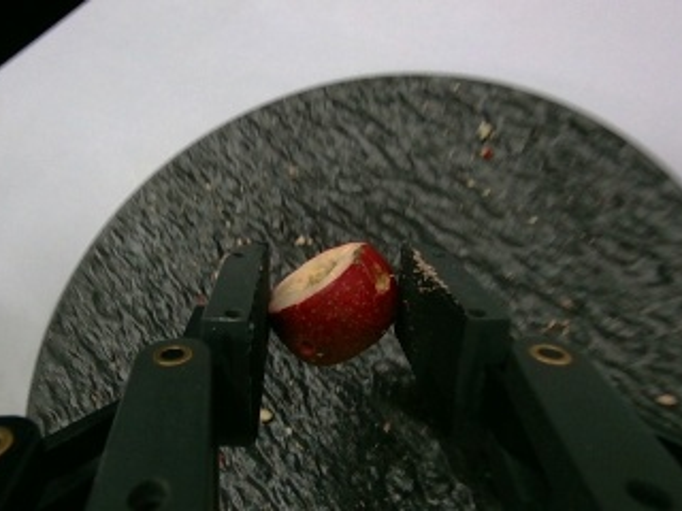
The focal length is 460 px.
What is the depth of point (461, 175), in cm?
16.0
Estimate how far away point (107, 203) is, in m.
0.245
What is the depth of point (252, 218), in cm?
18.4
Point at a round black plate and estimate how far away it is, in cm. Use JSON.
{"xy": [356, 162], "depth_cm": 18.0}
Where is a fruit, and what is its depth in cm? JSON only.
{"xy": [331, 309], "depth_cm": 9.2}
